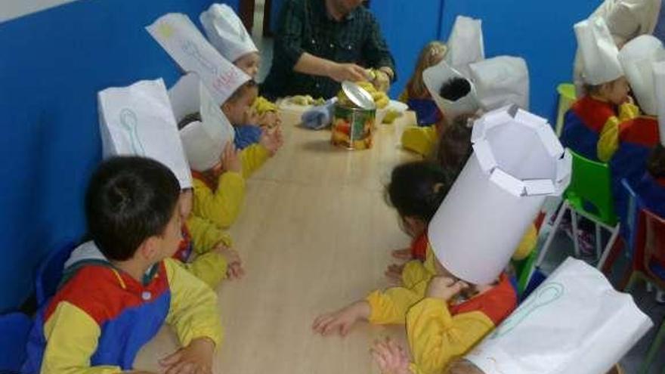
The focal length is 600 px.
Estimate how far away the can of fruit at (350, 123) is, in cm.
157.9
